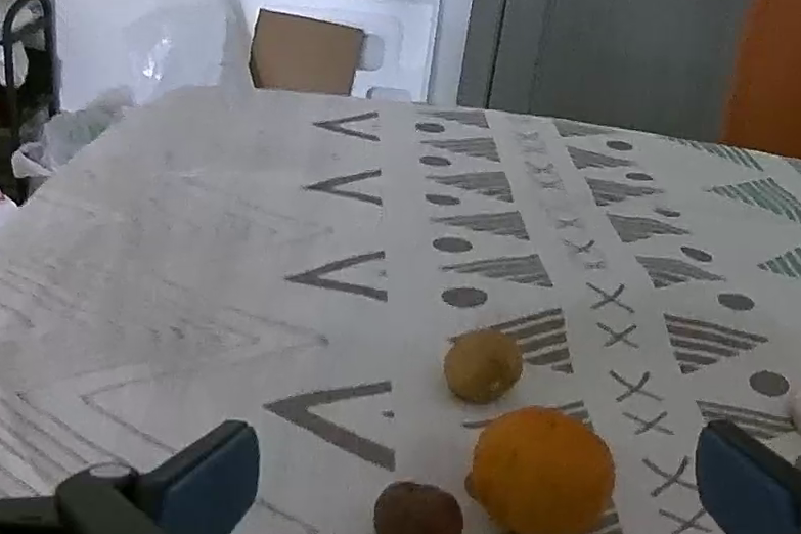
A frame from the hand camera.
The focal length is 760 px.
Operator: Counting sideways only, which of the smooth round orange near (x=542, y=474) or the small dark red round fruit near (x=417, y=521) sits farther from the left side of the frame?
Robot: the smooth round orange
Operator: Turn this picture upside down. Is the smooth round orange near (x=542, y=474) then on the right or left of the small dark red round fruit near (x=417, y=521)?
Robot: left
